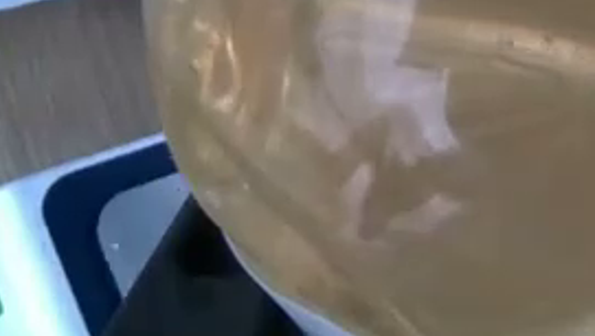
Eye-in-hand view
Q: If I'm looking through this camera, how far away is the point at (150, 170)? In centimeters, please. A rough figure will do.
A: Somewhere near 24 cm.
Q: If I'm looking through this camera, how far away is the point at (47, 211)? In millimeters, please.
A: Close to 228 mm.
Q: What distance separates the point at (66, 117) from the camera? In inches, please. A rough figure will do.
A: That's 12 in.
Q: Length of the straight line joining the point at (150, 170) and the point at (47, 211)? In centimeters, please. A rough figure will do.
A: That's roughly 3 cm.
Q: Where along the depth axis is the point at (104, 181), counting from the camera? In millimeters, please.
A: About 235 mm from the camera.
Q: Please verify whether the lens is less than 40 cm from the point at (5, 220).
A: Yes.
